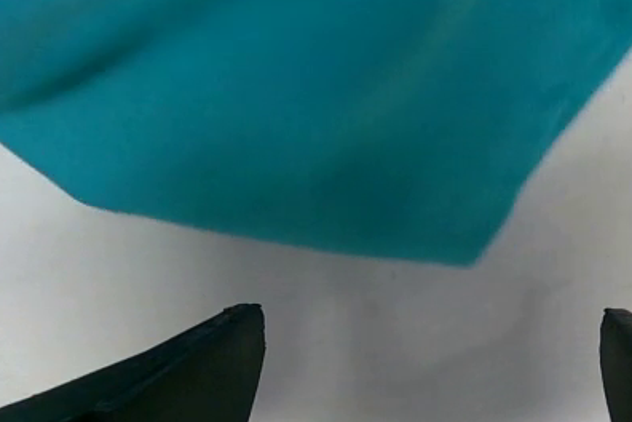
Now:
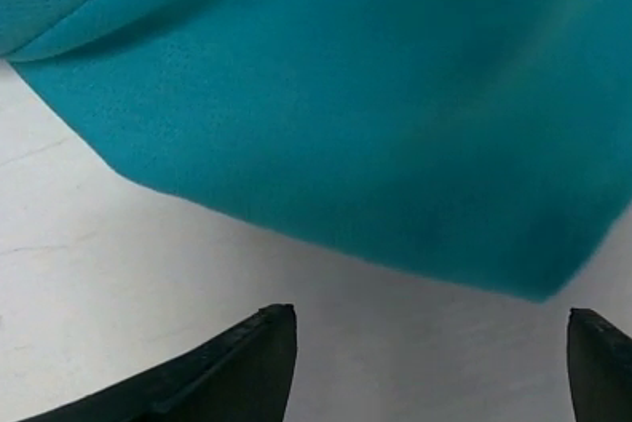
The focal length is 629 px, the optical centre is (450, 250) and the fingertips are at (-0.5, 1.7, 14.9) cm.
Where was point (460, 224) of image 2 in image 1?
[390, 206]
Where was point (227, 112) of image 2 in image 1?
[169, 134]
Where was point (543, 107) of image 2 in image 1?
[448, 98]
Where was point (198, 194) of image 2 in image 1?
[148, 207]
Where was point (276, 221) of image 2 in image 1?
[225, 225]
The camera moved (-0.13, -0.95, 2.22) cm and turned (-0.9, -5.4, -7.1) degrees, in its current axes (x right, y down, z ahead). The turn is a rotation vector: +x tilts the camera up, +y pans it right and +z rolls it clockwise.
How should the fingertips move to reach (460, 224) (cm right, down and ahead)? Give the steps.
Match in image 1: (390, 206)
Lens distortion: small
Corrected for the turn = (390, 206) rotated by (0.9, 5.4, 7.1) degrees = (456, 193)
Parallax in y = 193 − 224 = -31 px
Pixels from centre = 193 − 250 = -57 px
Depth = (focal length × move down − pixels from centre × move ahead) / parallax = (629 × (-0.95) − (-57) × 2.22) / (-31) = (-597.55 − (-126.54)) / (-31) = -471.01 / (-31) = 15.2 cm
Right of the camera = (x − centre x) × depth / focal length = (460 − 450) × 15.2 / 629 = 0.2 cm
Down from the camera = (y − centre y) × depth / focal length = (224 − 250) × 15.2 / 629 = -0.6 cm
Offset = (right, down, depth) − fingertips = (0.2, -0.6, 15.2) − (-0.5, 1.7, 14.9) = (0.7, -2.3, 0.3) cm
Between the fingers? no
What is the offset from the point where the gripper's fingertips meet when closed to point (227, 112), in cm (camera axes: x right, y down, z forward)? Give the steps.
Match in image 1: (169, 134)
Lens distortion: small
Corrected for the turn = (169, 134) rotated by (0.9, 5.4, 7.1) degrees = (253, 99)
Parallax in x = 253 − 227 = 26 px
Pixels from centre = 253 − 450 = -197 px
Depth = (focal length × move right − pixels from centre × move ahead) / parallax = (629 × (-0.13) − (-197) × 2.22) / 26 = (-81.77 − (-437.34)) / 26 = 355.57 / 26 = 13.7 cm
Right of the camera = (x − centre x) × depth / focal length = (227 − 450) × 13.7 / 629 = -4.9 cm
Down from the camera = (y − centre y) × depth / focal length = (112 − 250) × 13.7 / 629 = -3.0 cm
Offset = (right, down, depth) − fingertips = (-4.9, -3.0, 13.7) − (-0.5, 1.7, 14.9) = (-4.4, -4.7, -1.2) cm
Between the fingers? no
